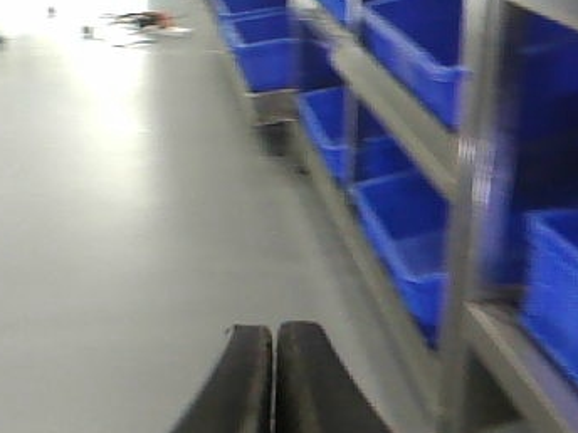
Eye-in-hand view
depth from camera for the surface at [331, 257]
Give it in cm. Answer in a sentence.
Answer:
In camera coordinates, the surface at [331, 257] has a depth of 212 cm.
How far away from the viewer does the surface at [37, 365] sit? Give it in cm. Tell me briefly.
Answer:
The surface at [37, 365] sits 169 cm from the camera.
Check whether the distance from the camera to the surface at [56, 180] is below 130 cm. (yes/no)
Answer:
No
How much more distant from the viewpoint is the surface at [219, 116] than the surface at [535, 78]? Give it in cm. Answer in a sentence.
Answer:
Depth-wise, the surface at [219, 116] exceeds the surface at [535, 78] by 195 cm.
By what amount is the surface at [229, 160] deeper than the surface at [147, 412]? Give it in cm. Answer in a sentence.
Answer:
The additional distance from the camera to the surface at [229, 160], beyond the surface at [147, 412], is 114 cm.
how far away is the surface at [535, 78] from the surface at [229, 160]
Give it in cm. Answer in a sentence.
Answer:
The estimated distance from the surface at [535, 78] to the surface at [229, 160] is 164 cm.
